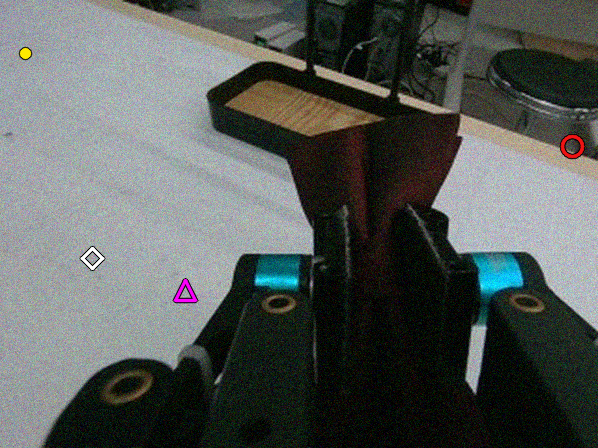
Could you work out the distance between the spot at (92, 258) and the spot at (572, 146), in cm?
Roughly 172.8 centimetres in a straight line.

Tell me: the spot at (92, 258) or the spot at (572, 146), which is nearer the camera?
The spot at (92, 258).

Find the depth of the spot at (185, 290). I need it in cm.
25.9 centimetres.

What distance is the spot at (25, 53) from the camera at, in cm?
Depth: 47.4 centimetres.

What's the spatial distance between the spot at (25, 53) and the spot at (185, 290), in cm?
39.1 centimetres

